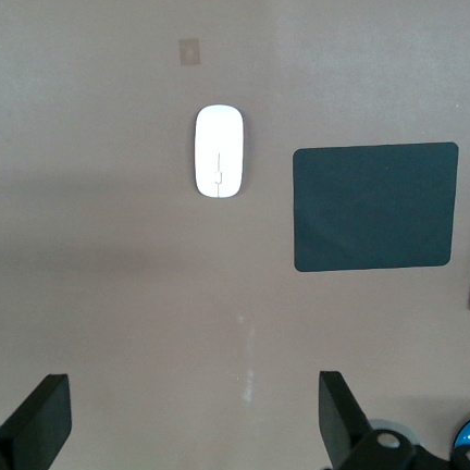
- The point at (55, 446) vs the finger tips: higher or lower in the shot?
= lower
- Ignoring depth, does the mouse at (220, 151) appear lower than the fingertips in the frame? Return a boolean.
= false
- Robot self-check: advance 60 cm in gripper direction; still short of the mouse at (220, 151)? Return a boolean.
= false
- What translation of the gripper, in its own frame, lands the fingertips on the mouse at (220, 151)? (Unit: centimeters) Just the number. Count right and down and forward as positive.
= (+0.6, -11.5, +36.0)
